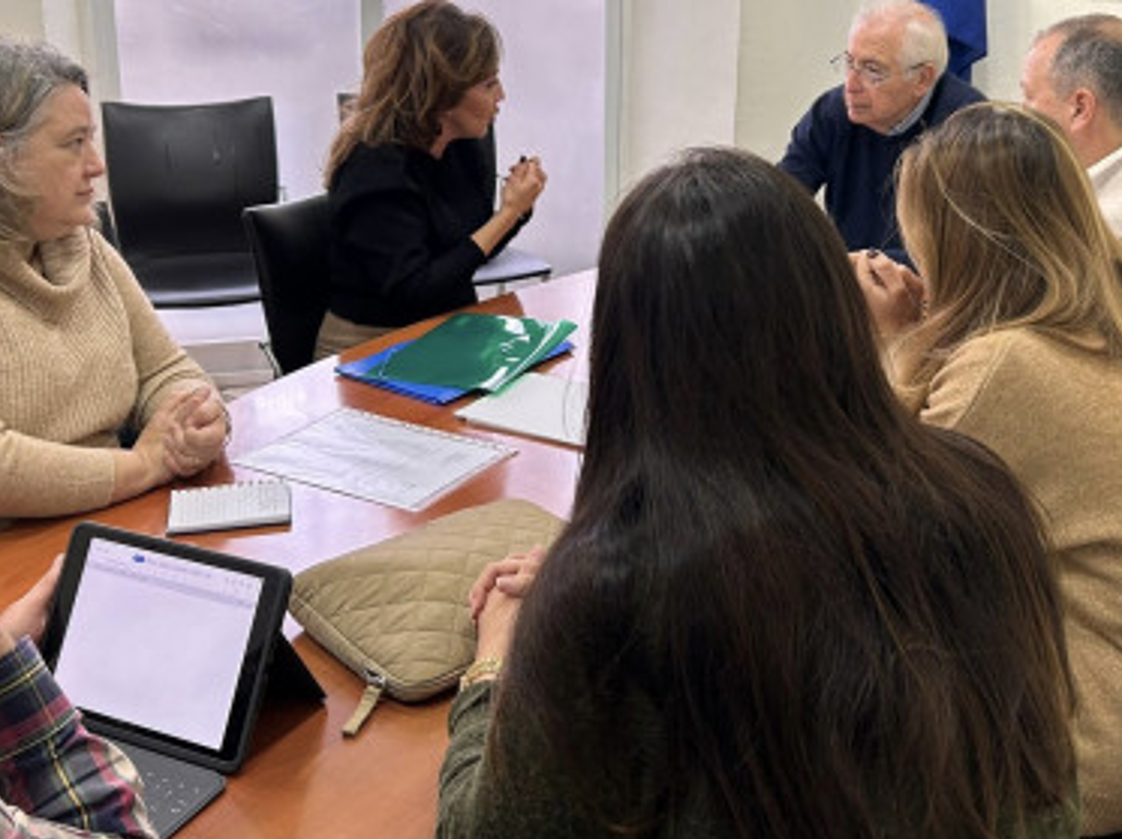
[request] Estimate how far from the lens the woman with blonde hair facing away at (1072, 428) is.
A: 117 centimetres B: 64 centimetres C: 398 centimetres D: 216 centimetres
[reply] D
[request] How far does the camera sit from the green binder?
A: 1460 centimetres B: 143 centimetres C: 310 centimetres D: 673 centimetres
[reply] C
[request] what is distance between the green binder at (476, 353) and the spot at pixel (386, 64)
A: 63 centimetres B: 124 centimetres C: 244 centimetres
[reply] A
